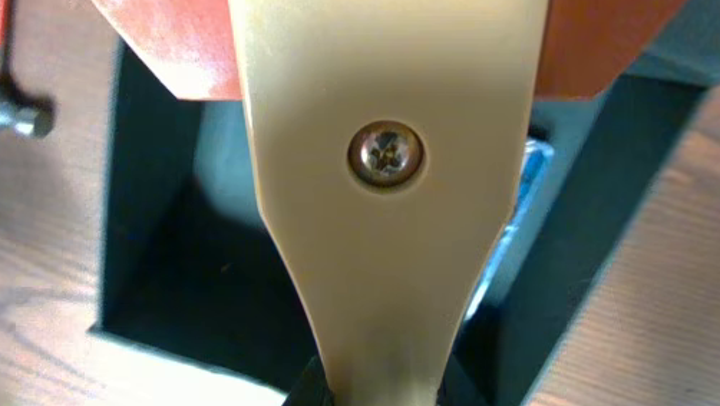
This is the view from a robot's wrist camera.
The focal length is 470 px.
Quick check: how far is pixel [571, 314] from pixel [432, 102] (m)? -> About 0.162 m
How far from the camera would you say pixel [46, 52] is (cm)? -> About 25.2 cm
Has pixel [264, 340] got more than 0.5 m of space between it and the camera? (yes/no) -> No
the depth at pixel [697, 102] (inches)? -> About 6.1 in
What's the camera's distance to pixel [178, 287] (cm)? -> About 25.5 cm
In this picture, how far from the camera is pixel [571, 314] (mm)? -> About 183 mm
